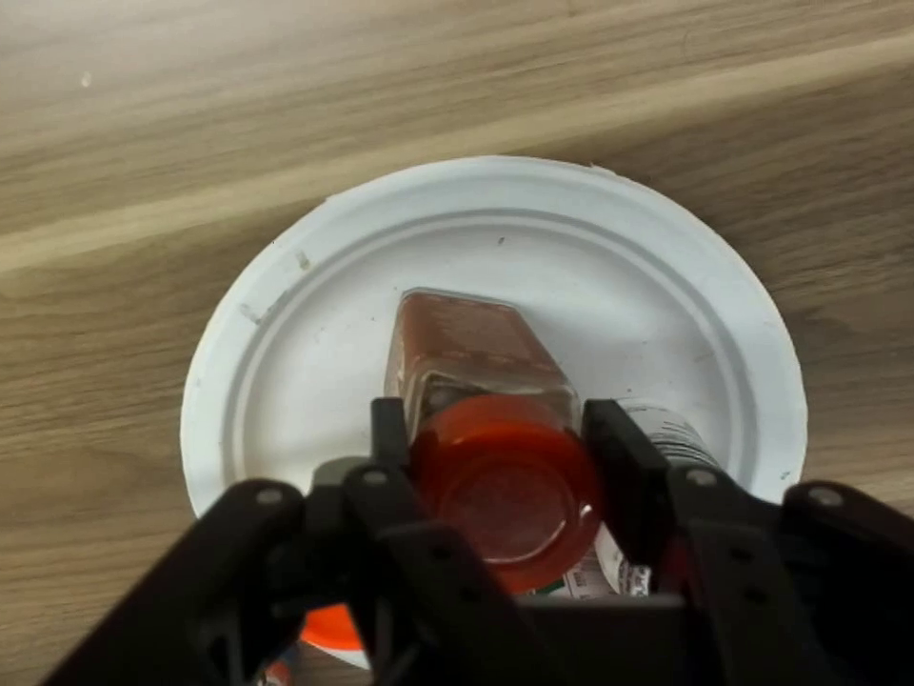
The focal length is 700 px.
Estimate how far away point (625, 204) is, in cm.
21.0
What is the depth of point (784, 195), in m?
0.23
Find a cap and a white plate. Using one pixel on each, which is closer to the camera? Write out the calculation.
Cap: pixel (504, 470), depth ≈ 14.7 cm
White plate: pixel (542, 234), depth ≈ 22.8 cm
Comparison: 14.7 < 22.8
Answer: cap
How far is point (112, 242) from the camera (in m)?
0.24
